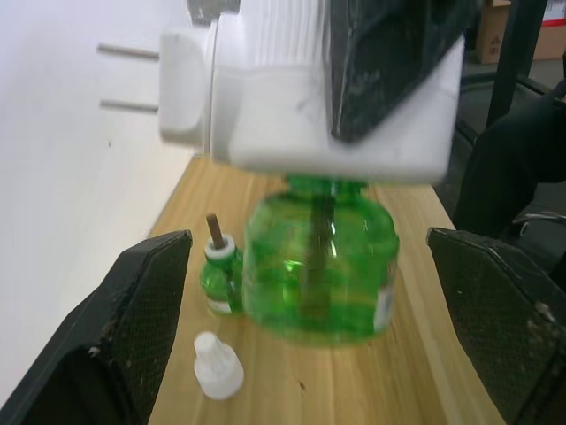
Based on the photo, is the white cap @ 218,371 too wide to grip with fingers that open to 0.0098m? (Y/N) Y
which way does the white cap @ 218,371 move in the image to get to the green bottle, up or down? up
